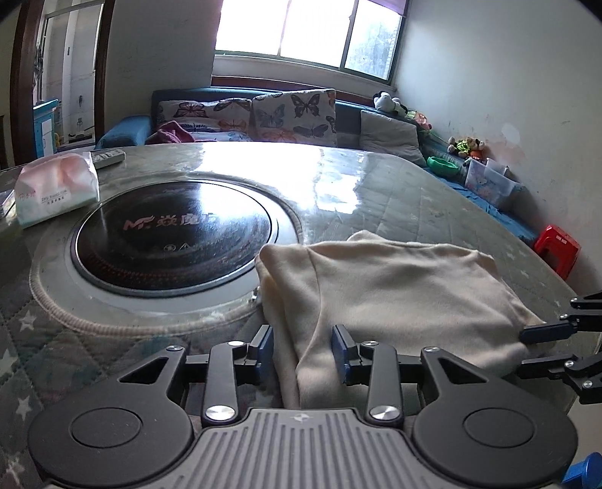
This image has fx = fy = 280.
As for the point at column 218, row 132 and the garment seen at column 396, row 296, the farther away is the point at column 218, row 132.
Of the round cooktop seen at column 176, row 239 and the remote seen at column 107, row 157, nearest the camera position is the round cooktop.
Comparing how far the table seen at column 396, row 194 and the point at column 486, row 188 are from the camera, the farther is the point at column 486, row 188.
distance from the round cooktop seen at column 176, row 239 to the garment seen at column 396, row 296 is roughly 215 millimeters
The point at column 395, row 144 sits deeper in the scene than the point at column 280, row 137, by 332 millimeters.
A straight line from the remote seen at column 107, row 157 to the point at column 395, row 144 would be 2173 millimeters long.
For the point at column 245, row 282 versus the point at column 316, row 329, the deeper object is the point at column 245, row 282.
